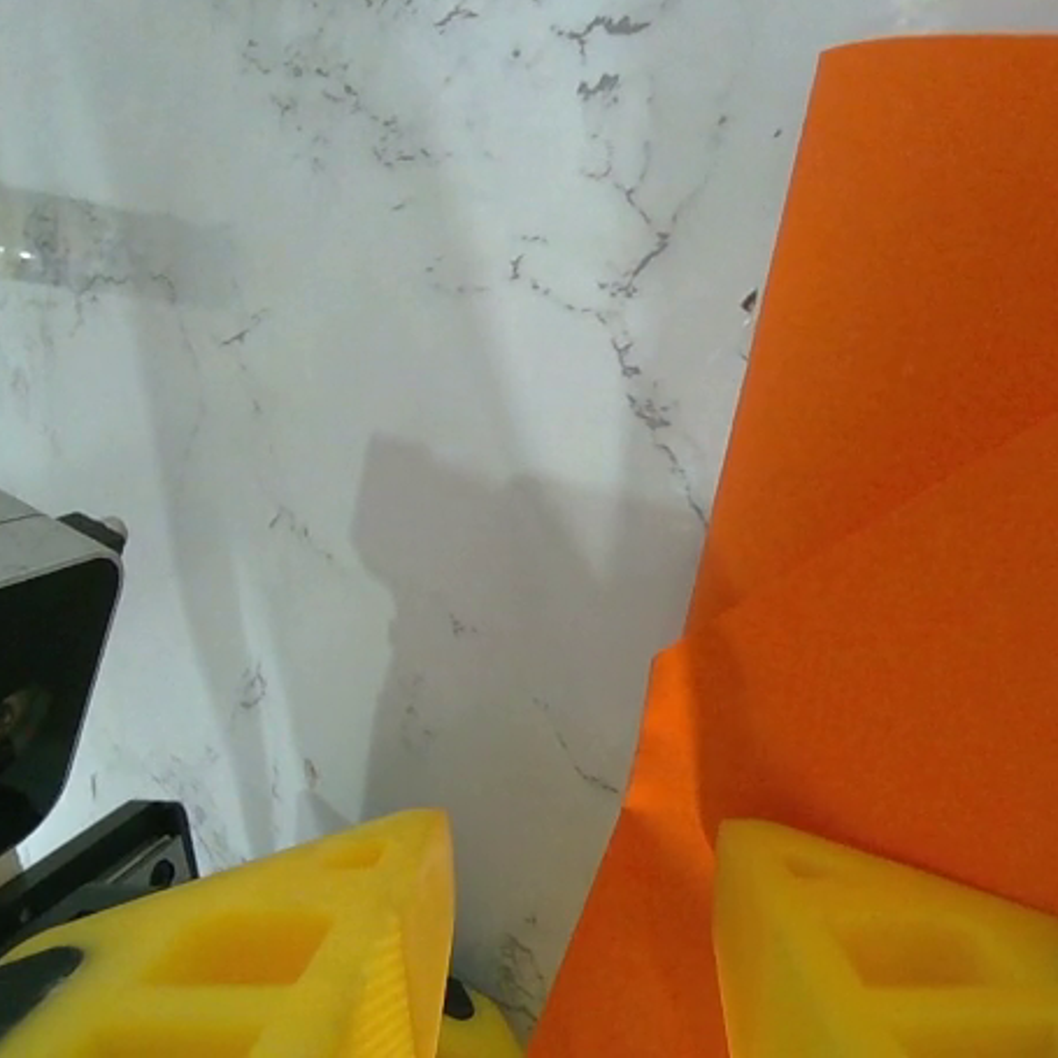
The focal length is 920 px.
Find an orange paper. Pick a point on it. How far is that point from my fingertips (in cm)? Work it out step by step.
Where the fingertips would meet: at (589, 860), depth ~ 9.3 cm
Orange paper: at (1005, 645), depth ~ 7.1 cm
Ahead = object depth - fingertip depth = 7.1 - 9.3 = -2.2 cm
Right of the fingertips ~ 3.2 cm
Down from the fingertips ~ -2.5 cm
Total distance = sqrt(ahead**2 + right**2 + down**2) = sqrt((-2.2)**2 + 3.2**2 + (-2.5)**2) = 4.6 cm
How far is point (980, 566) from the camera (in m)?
0.072
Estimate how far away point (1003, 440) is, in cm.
7.3
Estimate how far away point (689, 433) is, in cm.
10.2
